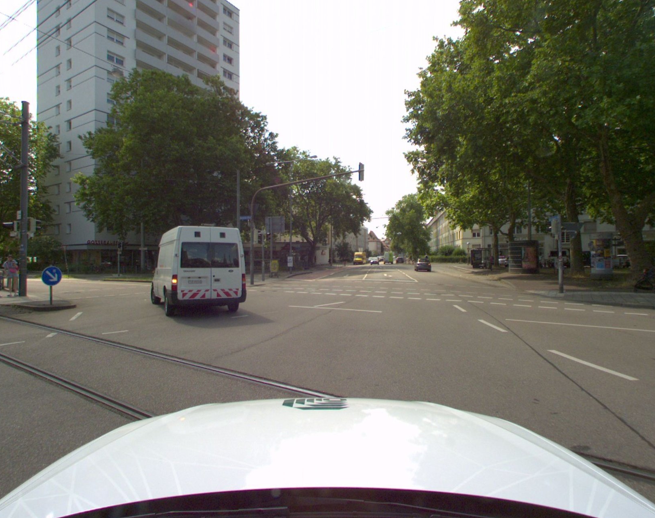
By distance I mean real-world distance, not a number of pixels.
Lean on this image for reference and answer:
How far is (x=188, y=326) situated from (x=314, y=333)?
123 inches

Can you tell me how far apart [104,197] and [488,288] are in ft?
110

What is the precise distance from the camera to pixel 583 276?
86.9 feet

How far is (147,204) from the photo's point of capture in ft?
116

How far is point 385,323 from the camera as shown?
875cm

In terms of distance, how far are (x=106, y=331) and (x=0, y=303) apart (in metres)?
8.51

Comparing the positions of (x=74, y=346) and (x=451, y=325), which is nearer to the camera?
(x=74, y=346)

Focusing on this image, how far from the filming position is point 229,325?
8747 mm

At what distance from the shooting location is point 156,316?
386 inches

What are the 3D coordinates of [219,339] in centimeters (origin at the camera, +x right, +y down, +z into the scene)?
(-201, 147, 720)

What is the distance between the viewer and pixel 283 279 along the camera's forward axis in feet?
87.6

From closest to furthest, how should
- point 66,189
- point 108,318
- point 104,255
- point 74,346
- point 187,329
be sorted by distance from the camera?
point 74,346
point 187,329
point 108,318
point 66,189
point 104,255

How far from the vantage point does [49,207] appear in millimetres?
52928

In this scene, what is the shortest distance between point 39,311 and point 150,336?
6.25 metres

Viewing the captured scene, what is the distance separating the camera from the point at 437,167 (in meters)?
31.8

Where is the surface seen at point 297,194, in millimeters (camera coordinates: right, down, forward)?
(-4758, -9866, 59986)

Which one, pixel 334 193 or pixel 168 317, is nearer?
pixel 168 317

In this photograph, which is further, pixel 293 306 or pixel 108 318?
pixel 293 306

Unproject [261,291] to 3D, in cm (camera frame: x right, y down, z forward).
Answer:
(-298, 140, 1724)

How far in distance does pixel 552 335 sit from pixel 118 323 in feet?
30.3

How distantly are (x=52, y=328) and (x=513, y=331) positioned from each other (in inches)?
384

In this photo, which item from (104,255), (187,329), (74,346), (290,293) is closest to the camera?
(74,346)

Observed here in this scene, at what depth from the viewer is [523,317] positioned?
9578 millimetres
